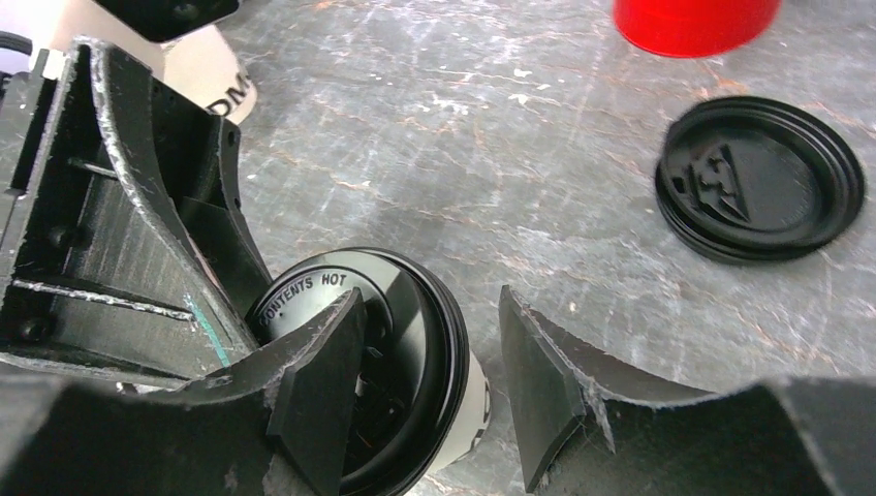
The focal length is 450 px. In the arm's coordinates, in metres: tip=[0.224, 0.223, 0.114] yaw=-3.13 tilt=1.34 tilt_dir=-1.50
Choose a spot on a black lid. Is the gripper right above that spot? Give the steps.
Black lid: pixel (758, 178)
Going straight down, the gripper lands at: (431, 300)
Offset right in the image ~ 0.153 m
Offset up in the image ~ 0.085 m
Image right, in the arm's axes = (cos(yaw), sin(yaw)) = (cos(-3.13), sin(-3.13)) = (-1.000, -0.012)
Image up, in the arm's axes = (-sin(yaw), cos(yaw)) = (0.012, -1.000)
Move = offset right * image right + offset up * image up = 0.153 * (-1.000, -0.012) + 0.085 * (0.012, -1.000) = (-0.152, -0.087) m
New position = tip + move = (0.224, 0.223) + (-0.152, -0.087) = (0.072, 0.136) m
Length of the move = sqrt((-0.152)**2 + (-0.087)**2) = 0.175 m
Lined up (within 0.02 m)? 0.175 >= 0.02, so no
